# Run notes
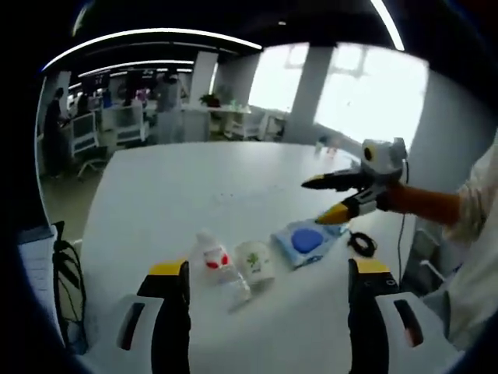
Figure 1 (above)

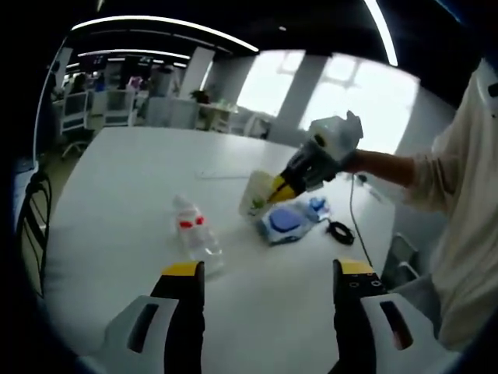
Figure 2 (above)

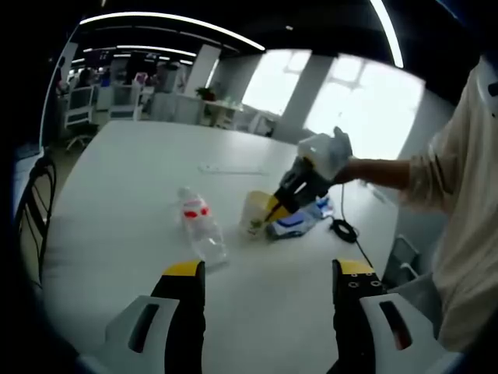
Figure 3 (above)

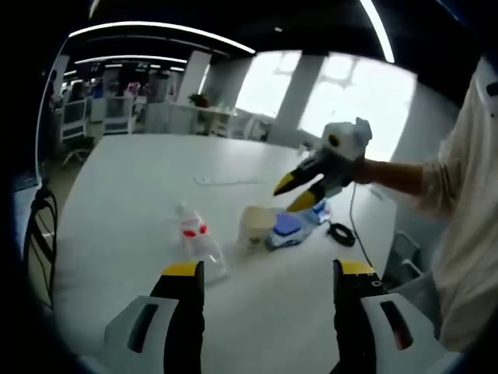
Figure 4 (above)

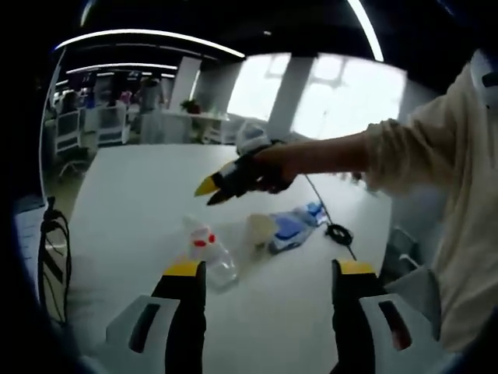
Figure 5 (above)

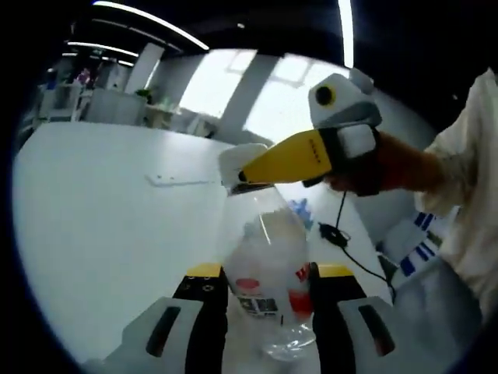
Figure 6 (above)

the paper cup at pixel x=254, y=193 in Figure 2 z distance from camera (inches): 11.6
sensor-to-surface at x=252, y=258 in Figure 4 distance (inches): 12.8
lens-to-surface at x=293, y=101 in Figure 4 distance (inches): 114.3
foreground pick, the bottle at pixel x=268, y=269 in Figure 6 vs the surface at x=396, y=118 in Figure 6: bottle at pixel x=268, y=269 in Figure 6
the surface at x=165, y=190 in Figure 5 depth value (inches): 18.4
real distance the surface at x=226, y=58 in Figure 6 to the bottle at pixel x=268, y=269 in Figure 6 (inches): 168.6
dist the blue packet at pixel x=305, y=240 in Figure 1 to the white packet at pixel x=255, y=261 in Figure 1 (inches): 7.6
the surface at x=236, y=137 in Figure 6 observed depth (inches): 116.4
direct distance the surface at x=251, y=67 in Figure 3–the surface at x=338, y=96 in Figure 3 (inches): 114.5
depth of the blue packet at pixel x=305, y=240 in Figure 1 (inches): 17.1
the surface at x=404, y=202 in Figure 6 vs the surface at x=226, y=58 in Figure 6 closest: surface at x=404, y=202 in Figure 6
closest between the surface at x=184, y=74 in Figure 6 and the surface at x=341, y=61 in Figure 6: surface at x=341, y=61 in Figure 6
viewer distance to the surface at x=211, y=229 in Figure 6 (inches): 10.3
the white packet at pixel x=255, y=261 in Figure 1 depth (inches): 11.5
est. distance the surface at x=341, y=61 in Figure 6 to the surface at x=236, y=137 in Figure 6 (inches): 96.1
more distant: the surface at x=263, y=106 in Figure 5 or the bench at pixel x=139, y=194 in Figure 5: surface at x=263, y=106 in Figure 5
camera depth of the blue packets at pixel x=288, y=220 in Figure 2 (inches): 17.7
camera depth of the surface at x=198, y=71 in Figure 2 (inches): 158.1
